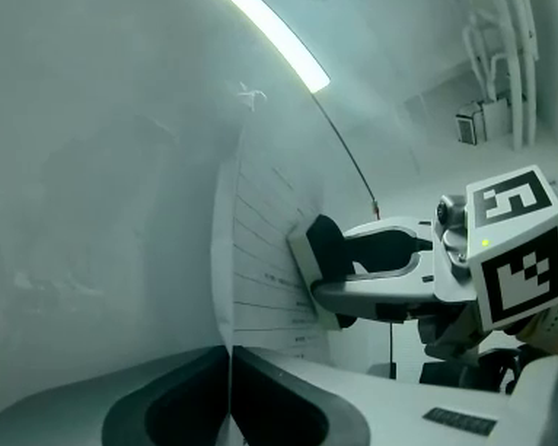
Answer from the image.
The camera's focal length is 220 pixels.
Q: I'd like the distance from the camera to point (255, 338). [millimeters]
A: Approximately 137 millimeters.
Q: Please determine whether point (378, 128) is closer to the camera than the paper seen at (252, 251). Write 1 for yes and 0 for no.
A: 0
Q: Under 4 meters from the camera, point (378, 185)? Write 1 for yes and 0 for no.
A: 1
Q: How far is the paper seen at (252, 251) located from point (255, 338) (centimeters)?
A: 6.1 centimeters
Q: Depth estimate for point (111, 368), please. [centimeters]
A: 6.3 centimeters or so.
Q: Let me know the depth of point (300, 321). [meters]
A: Approximately 0.182 meters.
